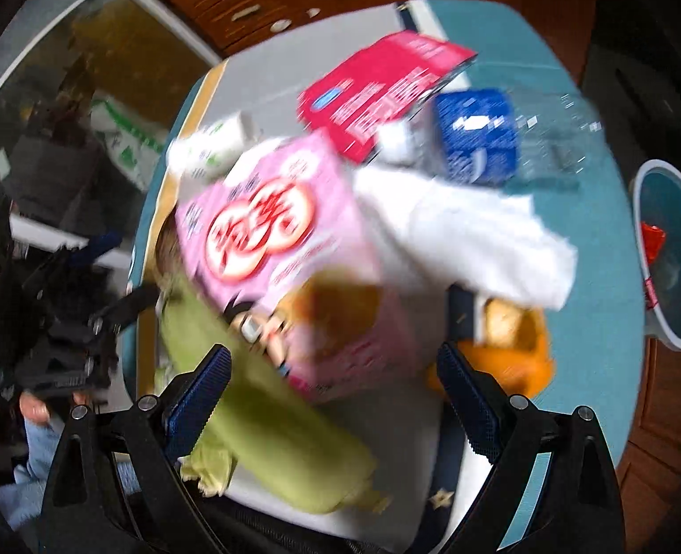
Of the two, the point at 437,72 and the point at 280,446, the farther is the point at 437,72.
The image puts the point at 478,139 at a depth of 12.4 centimeters.
The real-world distance between the point at 307,246 and the point at 310,180 is approximately 3.8 centimeters.
In this image, the depth of the point at 310,180 is roughly 14.5 centimeters.
The depth of the point at 341,116 is 20.3 centimeters.
